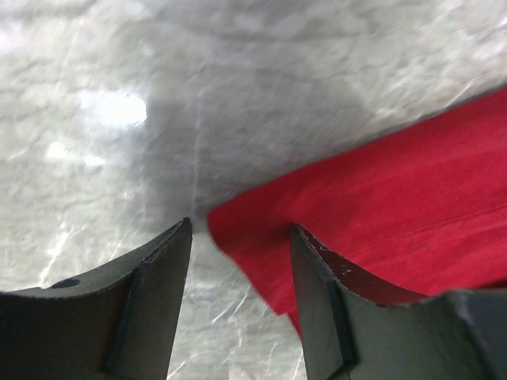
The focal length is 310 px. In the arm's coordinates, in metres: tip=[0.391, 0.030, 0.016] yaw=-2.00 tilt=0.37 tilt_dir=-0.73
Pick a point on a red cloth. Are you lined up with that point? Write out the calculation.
Red cloth: at (410, 203)
Where the gripper would land: (240, 228)
Offset right in the image ≈ 0.084 m
Offset up in the image ≈ 0.010 m
Image right, in the arm's axes = (cos(yaw), sin(yaw)) = (cos(-2.00), sin(-2.00)) = (-0.416, -0.909)
Image up, in the arm's axes = (-sin(yaw), cos(yaw)) = (0.909, -0.416)
Move = offset right × image right + offset up × image up = 0.084 × (-0.416, -0.909) + 0.010 × (0.909, -0.416) = (-0.026, -0.081) m
Target = tip + move = (0.391, 0.030) + (-0.026, -0.081) = (0.365, -0.051) m
Distance to move = √((-0.026)² + (-0.081)²) = 0.085 m
Lined up (within 0.02 m)? 0.085 ≥ 0.02, so no
